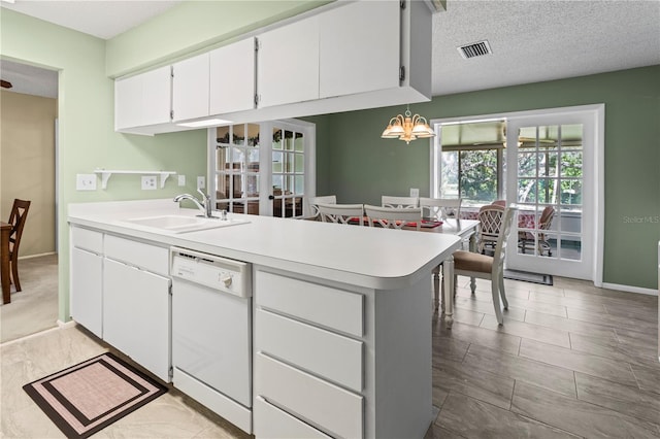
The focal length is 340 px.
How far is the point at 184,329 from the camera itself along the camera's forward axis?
5.43ft

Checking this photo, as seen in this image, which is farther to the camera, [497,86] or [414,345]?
[497,86]

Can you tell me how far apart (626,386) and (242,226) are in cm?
238

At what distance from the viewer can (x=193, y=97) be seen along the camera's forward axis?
220cm

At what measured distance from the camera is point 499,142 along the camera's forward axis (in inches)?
265

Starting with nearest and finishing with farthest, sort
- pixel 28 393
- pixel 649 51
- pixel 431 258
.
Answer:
pixel 431 258
pixel 28 393
pixel 649 51

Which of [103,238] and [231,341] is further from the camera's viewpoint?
[103,238]

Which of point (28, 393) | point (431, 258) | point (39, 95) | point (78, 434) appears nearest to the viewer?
point (431, 258)

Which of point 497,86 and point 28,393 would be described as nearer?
point 28,393

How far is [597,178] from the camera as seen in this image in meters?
3.87

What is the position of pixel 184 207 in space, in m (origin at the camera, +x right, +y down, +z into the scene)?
(-1.36, -0.11, 3.19)

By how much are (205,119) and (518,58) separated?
2977 mm

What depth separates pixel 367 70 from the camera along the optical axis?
59.8 inches

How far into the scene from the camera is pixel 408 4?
1426 millimetres

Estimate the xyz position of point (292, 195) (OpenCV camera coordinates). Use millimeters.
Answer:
(-547, -352, 4980)

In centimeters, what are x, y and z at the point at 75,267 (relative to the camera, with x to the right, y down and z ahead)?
(-189, 36, 254)

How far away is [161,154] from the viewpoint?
3.02 meters

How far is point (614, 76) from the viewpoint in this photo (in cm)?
368

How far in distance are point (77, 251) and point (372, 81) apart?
2424 millimetres

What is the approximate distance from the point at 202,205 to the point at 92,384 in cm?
124

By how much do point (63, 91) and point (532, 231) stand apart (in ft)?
16.6

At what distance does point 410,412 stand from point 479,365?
102 cm

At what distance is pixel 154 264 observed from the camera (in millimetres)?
1791
